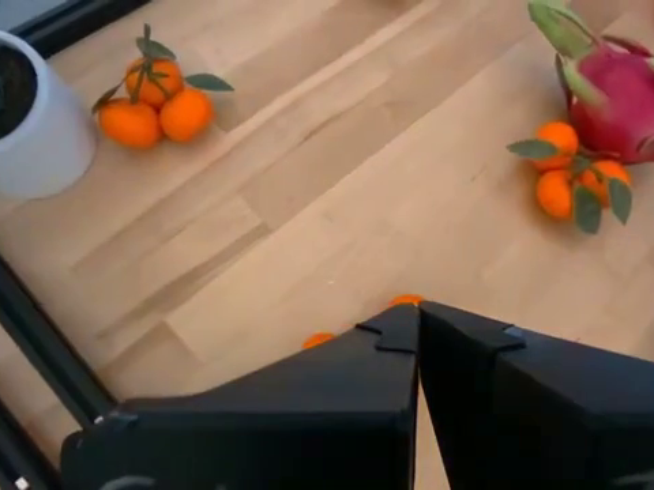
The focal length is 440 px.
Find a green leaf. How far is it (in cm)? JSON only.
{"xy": [619, 189], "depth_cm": 36.6}
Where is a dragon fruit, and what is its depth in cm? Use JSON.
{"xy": [634, 108], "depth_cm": 35.5}
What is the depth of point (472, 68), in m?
0.42
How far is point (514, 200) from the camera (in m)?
0.39
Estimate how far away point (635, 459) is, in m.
0.04
